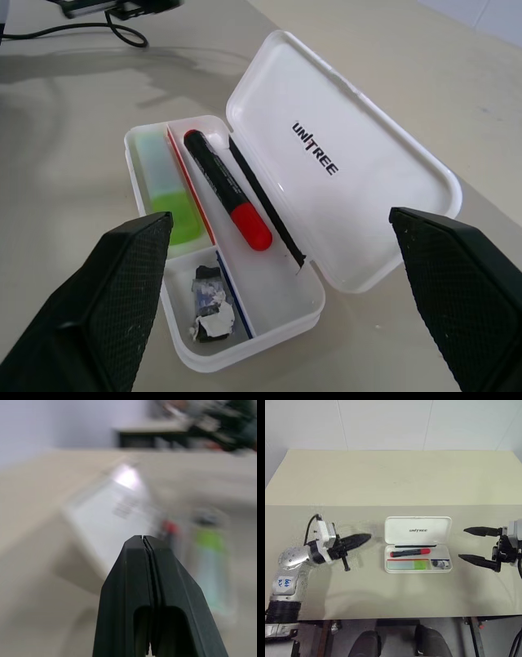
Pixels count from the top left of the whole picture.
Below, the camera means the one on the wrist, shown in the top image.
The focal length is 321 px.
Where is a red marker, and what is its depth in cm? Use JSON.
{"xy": [225, 186], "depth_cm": 24.2}
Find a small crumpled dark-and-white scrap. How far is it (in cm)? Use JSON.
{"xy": [206, 304], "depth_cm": 17.8}
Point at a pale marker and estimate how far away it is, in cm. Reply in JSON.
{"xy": [167, 193], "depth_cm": 24.2}
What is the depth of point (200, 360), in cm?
16.3
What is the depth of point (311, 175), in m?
0.228
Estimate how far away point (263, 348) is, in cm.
17.1
